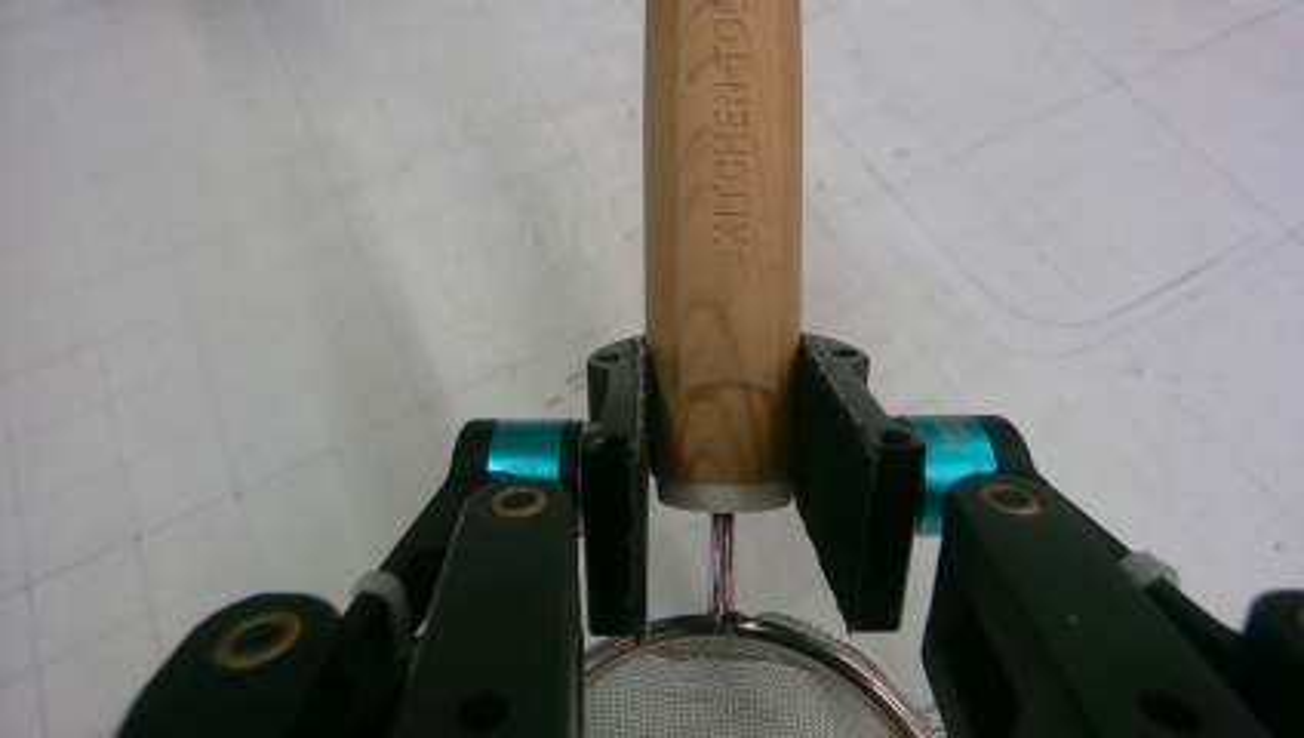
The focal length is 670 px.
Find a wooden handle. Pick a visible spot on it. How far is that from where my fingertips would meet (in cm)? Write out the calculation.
Where the fingertips would meet: pixel (704, 407), depth ≈ 11.2 cm
Wooden handle: pixel (721, 112), depth ≈ 9.6 cm
Forward = object depth - fingertip depth = 9.6 - 11.2 = -1.6 cm
Right of the fingertips ≈ 0.1 cm
Down from the fingertips ≈ -4.3 cm
Total distance = √(forward² + right² + down²) = √((-1.6)² + 0.1² + (-4.3)²) = 4.6 cm
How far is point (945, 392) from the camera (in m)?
0.177
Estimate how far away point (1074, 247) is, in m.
0.198
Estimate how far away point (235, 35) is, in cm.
23.3
